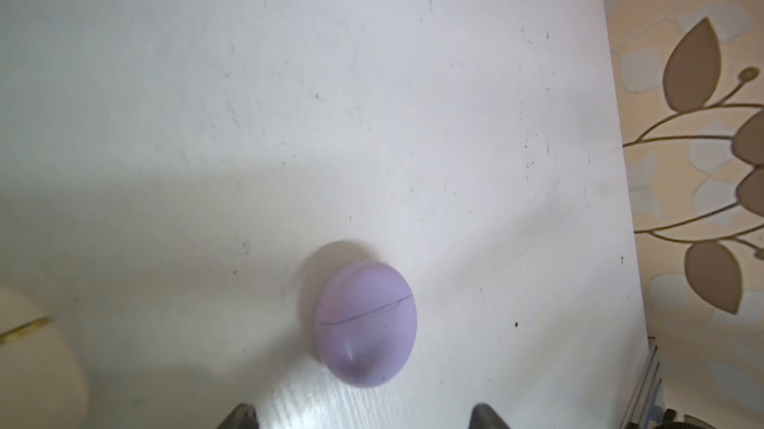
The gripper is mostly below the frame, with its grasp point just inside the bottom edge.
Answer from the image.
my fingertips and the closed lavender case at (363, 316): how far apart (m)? 0.036
